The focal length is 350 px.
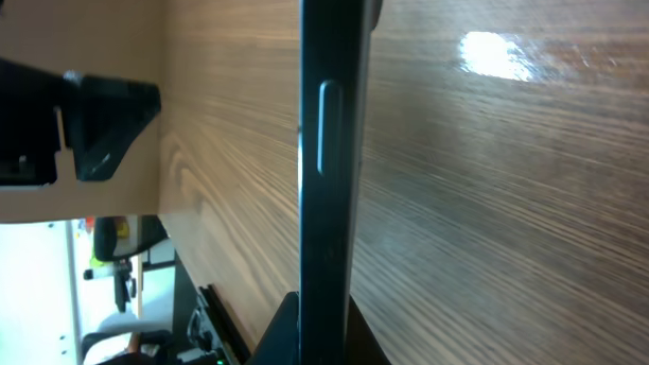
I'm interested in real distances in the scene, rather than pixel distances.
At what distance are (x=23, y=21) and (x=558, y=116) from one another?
2.692ft

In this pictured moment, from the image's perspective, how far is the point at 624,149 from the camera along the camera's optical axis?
12.5 cm

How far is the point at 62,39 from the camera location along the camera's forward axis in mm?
636

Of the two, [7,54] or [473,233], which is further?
[7,54]

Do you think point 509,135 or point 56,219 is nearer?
point 509,135

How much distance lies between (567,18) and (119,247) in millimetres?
1865

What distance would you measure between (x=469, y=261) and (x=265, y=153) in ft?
0.768

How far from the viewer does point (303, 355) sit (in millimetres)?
64

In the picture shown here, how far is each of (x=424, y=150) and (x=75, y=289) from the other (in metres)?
2.928

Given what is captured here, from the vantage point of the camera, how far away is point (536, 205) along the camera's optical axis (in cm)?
15.0

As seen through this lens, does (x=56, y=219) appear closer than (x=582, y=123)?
No

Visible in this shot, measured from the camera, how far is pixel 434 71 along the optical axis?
0.187 meters

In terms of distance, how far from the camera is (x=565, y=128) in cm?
13.9

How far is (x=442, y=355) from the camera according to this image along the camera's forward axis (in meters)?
0.192

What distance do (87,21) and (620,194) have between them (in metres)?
0.829

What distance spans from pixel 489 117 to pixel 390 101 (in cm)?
6.5

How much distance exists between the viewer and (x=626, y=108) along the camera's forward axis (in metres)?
0.124

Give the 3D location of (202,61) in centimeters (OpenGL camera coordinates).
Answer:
(-18.3, 18.2, -51.1)

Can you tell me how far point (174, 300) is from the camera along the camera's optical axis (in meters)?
2.817

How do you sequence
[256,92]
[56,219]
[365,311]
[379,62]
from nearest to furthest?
[379,62]
[365,311]
[256,92]
[56,219]

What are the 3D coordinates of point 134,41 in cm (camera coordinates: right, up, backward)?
(-39.2, 29.0, -69.9)

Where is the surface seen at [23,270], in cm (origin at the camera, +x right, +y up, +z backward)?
(-193.4, -56.3, -217.2)

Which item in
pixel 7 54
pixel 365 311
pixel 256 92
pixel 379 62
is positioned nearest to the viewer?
pixel 379 62
